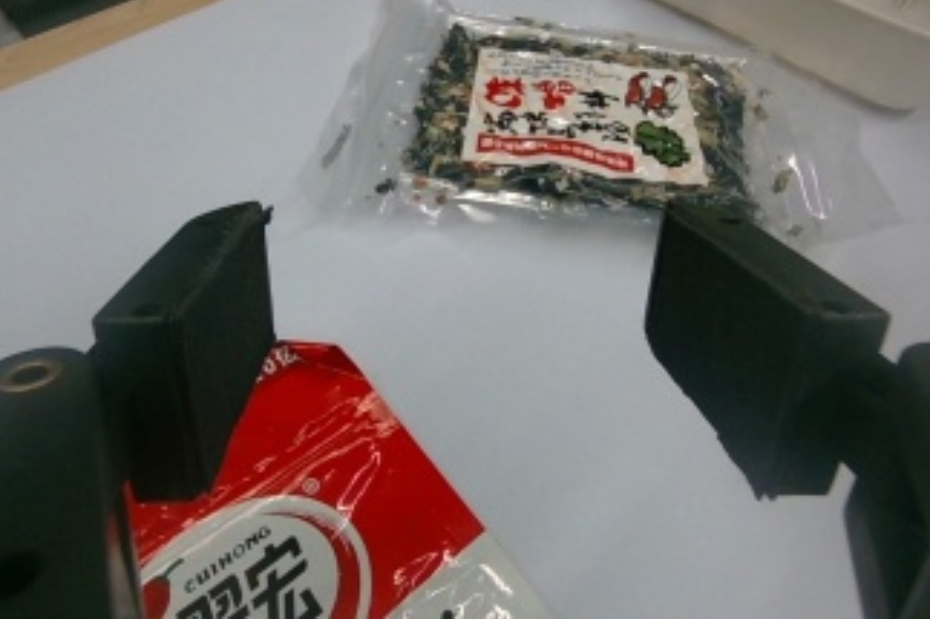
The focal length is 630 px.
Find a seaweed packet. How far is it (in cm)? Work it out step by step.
Position in the image: (505, 113)
Edges: (345, 95), (839, 180)
Apparent span = sqrt((839 - 345)**2 + (180 - 95)**2) = 501 px
Physical span ~ 26.0 cm
Distance from the camera = focal length * physical span / apparent span = 630 * 26.0 / 501 = 32.7 cm
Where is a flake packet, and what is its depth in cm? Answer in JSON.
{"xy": [332, 531], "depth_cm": 20.7}
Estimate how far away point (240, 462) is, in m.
0.217
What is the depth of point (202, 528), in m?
0.205
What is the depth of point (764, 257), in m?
0.084
